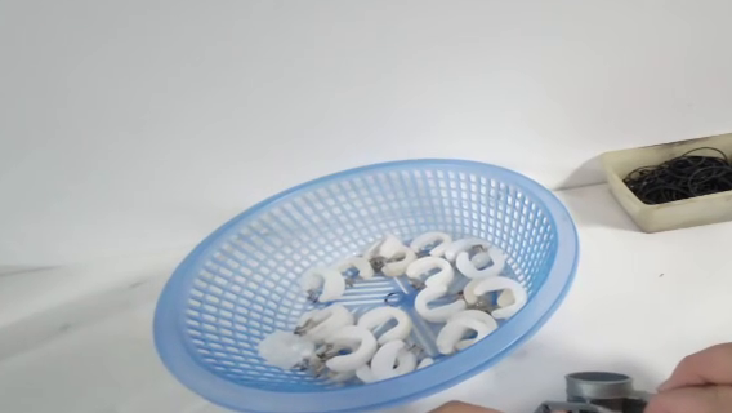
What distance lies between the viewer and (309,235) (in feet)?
1.343

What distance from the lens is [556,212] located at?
25.4cm

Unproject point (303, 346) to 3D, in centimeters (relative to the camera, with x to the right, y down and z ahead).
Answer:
(-4.6, 14.1, 32.4)

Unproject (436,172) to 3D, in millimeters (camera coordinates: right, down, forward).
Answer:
(64, -41, 374)

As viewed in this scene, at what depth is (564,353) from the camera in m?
0.252

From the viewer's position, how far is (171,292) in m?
0.311

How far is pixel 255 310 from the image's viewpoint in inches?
13.84

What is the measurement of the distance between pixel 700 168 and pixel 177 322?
0.449 meters

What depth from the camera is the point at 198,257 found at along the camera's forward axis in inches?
13.68

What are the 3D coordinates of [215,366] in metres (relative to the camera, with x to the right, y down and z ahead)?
(-0.081, 0.118, 0.249)

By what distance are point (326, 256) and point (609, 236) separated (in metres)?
0.277

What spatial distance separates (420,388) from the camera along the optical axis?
185mm

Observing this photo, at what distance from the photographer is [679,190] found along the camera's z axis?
324mm

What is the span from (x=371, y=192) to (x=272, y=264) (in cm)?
12.1

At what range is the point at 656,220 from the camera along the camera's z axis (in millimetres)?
298
